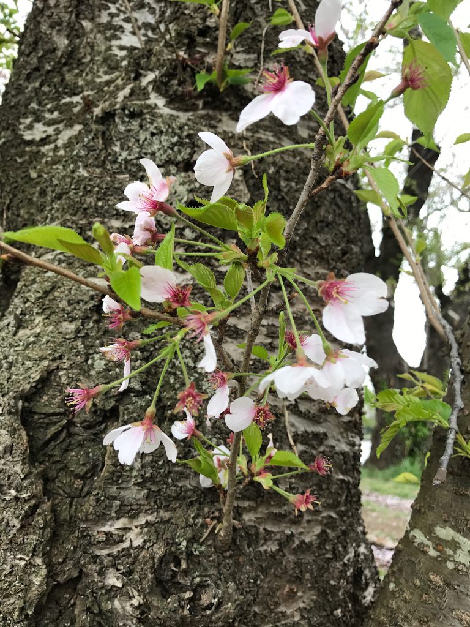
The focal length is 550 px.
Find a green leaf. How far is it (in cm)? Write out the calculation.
Location: (433, 89)
Edges: (425, 42), (426, 133)
Span in the image = sqrt((426 - 425)^2 + (133 - 42)^2) = 91 px
Real span ≈ 4.0 cm
Depth = focal length * real span / span in the image = 550 * 4.0 / 91 = 24.2 cm
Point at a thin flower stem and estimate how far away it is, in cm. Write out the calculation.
Location: (290, 316)
Edges: (279, 275), (301, 354)
Span in the image = sqrt((301 - 279)^2 + (354 - 275)^2) = 82 px
Real span ≈ 3.4 cm
Depth = focal length * real span / span in the image = 550 * 3.4 / 82 = 22.8 cm
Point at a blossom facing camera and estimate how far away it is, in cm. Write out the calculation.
Location: (279, 99)
Edges: (238, 120), (310, 85)
Span in the image = sqrt((310 - 238)^2 + (120 - 85)^2) = 80 px
Real span ≈ 3.1 cm
Depth = focal length * real span / span in the image = 550 * 3.1 / 80 = 21.3 cm
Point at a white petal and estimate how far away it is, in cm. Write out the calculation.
Location: (293, 102)
Edges: (278, 117), (310, 86)
Span in the image = sqrt((310 - 278)^2 + (117 - 86)^2) = 45 px
Real span ≈ 1.7 cm
Depth = focal length * real span / span in the image = 550 * 1.7 / 45 = 20.8 cm
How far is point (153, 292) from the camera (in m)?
0.22
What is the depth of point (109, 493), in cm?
33.2
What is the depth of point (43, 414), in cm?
34.5
